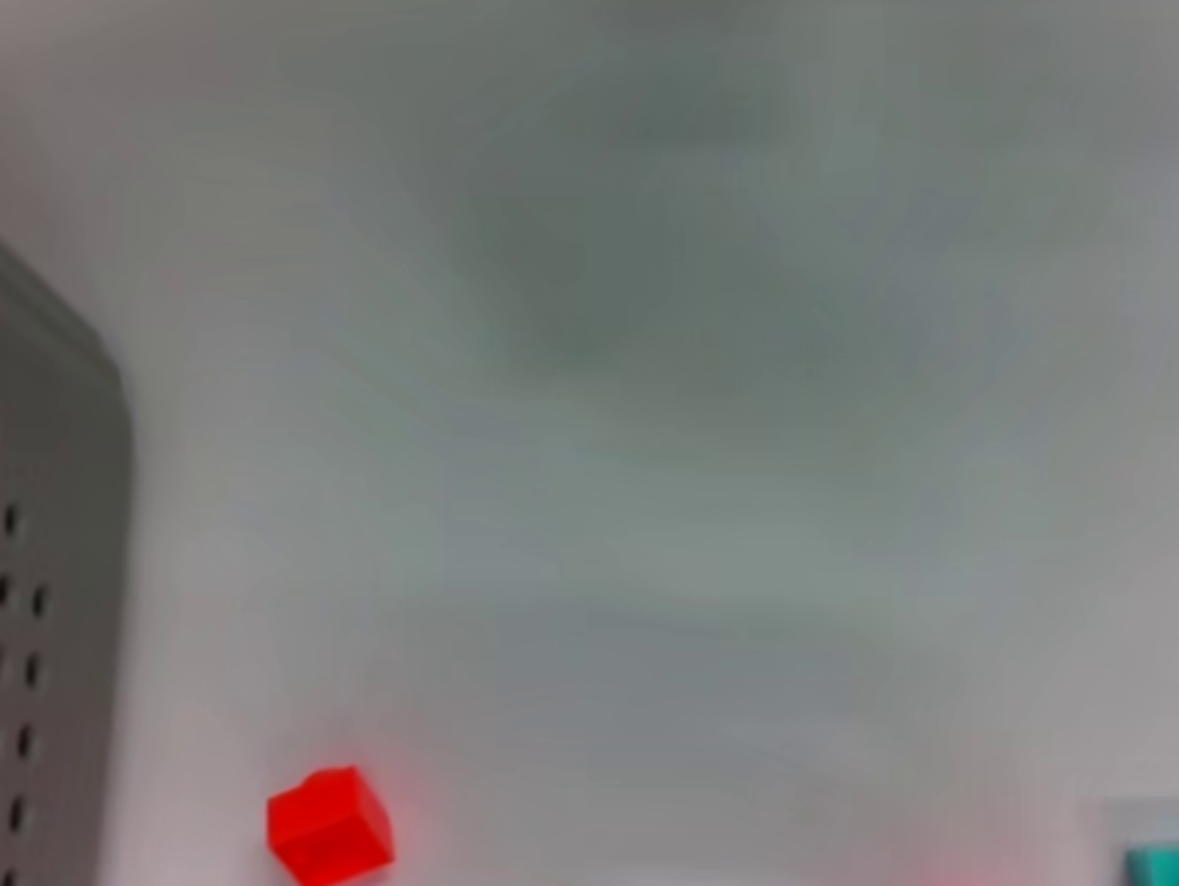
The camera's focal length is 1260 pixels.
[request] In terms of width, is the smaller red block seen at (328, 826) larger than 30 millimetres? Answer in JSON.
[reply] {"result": false}
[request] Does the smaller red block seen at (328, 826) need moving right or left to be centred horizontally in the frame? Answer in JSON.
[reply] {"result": "right"}
